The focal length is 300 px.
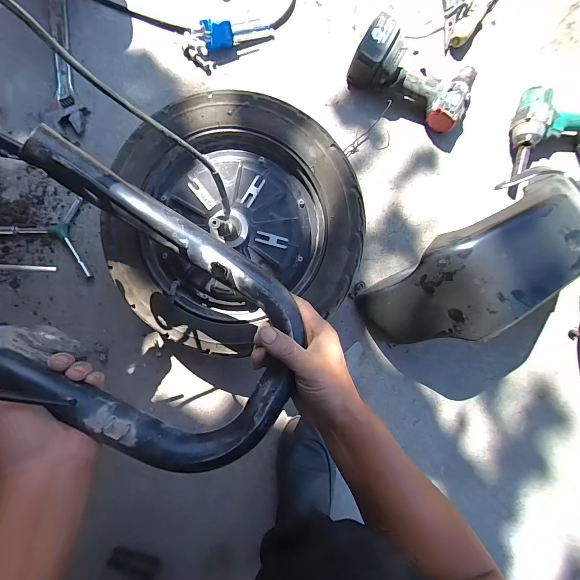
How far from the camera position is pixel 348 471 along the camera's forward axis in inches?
12.73

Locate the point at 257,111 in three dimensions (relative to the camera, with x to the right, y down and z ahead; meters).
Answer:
(-0.043, -0.240, 0.403)

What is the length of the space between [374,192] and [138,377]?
1.826ft

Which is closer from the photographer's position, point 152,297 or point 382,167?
point 152,297

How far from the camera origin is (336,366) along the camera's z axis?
297 millimetres

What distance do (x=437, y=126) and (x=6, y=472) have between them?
77.9 cm

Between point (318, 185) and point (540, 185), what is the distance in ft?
1.17

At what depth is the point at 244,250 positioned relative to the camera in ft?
1.39

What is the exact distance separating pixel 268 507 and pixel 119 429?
15.43 inches

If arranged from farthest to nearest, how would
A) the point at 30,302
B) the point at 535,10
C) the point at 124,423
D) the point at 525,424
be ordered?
the point at 535,10
the point at 525,424
the point at 30,302
the point at 124,423

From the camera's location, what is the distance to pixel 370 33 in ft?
1.79

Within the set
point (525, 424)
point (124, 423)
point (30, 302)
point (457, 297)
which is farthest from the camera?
point (525, 424)

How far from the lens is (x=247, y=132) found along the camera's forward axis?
0.41m

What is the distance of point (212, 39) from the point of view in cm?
56.2

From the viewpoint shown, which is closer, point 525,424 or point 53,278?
point 53,278

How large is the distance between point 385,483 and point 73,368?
331mm

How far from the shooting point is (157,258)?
43.9 centimetres

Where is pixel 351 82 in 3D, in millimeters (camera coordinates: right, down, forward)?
(127, -423, 602)

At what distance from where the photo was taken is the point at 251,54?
59.6 centimetres

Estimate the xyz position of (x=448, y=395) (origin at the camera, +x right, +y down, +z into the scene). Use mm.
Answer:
(309, 205, 576)

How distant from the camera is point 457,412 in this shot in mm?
580

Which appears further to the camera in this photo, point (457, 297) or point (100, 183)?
point (457, 297)

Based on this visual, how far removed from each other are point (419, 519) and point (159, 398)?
0.43 m
